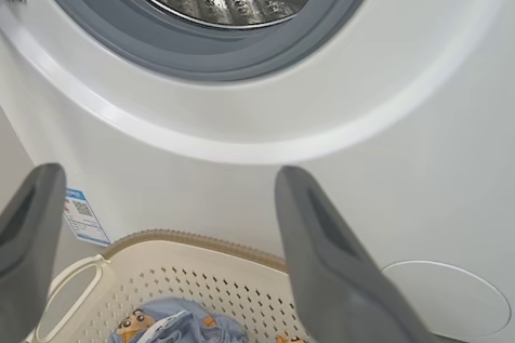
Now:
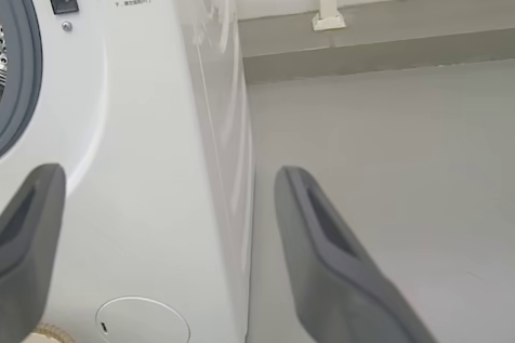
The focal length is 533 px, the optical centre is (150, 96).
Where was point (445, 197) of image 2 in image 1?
out of view
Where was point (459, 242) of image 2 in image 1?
out of view
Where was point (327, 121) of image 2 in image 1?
out of view
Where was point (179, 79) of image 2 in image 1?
out of view
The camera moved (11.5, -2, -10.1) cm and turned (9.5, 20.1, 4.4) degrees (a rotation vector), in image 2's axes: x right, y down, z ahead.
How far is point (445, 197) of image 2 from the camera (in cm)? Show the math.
In image 1: out of view, so can't triangulate
Depth by eye ≈ 76.8 cm
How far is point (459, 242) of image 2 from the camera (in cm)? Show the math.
In image 1: out of view, so can't triangulate
Depth by eye ≈ 68.6 cm
